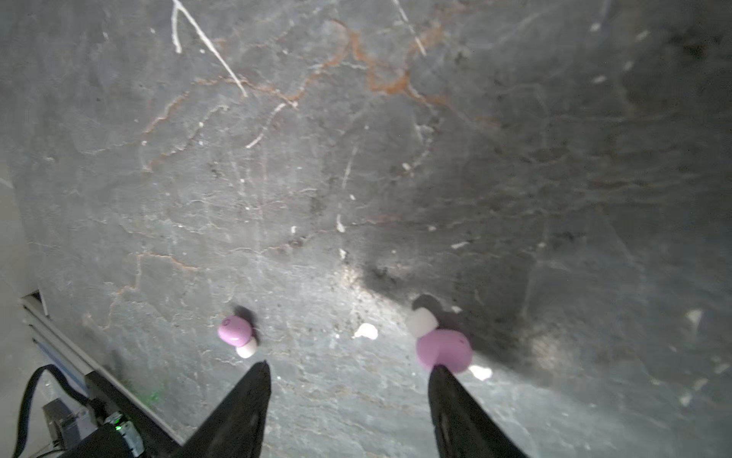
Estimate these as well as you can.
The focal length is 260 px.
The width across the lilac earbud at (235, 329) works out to 2.0 cm.
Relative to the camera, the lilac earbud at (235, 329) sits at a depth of 15.9 cm.
